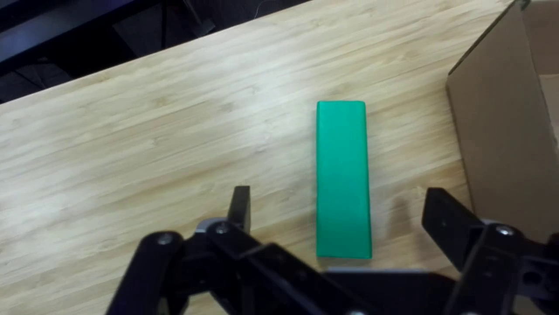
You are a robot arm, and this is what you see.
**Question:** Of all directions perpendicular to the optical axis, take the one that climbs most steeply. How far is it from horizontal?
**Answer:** Approx. 14°.

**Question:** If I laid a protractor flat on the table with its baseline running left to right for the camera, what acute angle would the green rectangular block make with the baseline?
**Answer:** Approx. 88°.

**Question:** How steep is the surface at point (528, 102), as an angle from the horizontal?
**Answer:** Approx. 87°.

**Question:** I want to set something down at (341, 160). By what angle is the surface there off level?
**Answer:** Approx. 2°.

